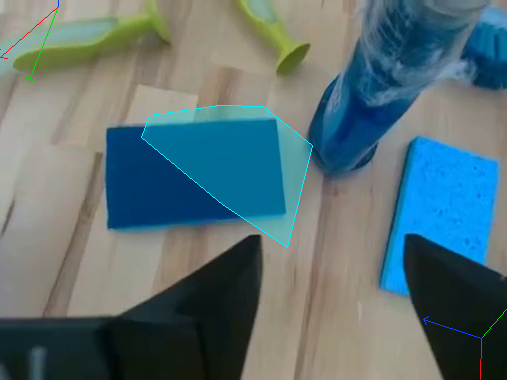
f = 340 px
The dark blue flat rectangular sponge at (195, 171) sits 5.2 inches from the gripper's fingertips.
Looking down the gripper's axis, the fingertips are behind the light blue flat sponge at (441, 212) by 4.2 inches.
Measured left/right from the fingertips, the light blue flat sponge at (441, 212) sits 3.1 inches right.
